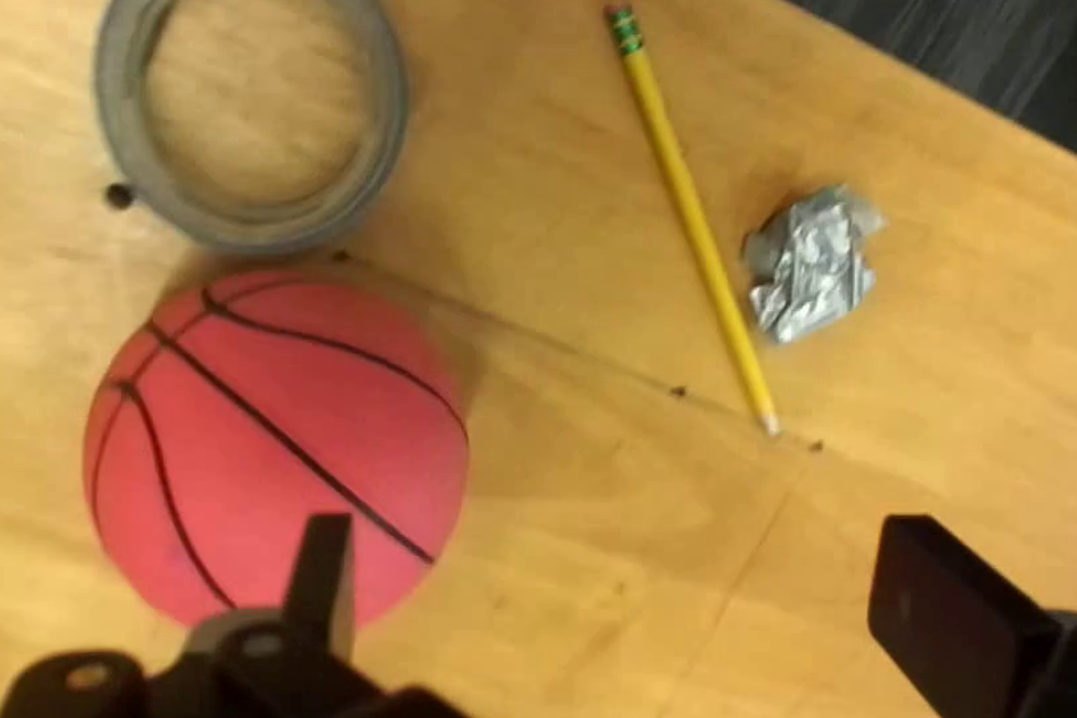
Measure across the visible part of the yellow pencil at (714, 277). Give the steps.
Physical span ≈ 17.7 cm
Endpoints: (616, 6), (771, 433)
Apparent span = √((771 - 616)² + (433 - 6)²) = 454 px
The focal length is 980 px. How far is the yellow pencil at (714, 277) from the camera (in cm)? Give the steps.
Depth = focal length × physical span / apparent span = 980 × 17.7 / 454 = 38.2 cm
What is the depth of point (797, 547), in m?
0.425
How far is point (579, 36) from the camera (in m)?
0.336
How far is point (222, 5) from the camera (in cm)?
31.7
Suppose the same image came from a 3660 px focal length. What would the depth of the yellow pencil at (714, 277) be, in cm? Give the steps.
Depth = focal length × physical span / apparent span = 3660 × 17.7 / 454 = 142.7 cm
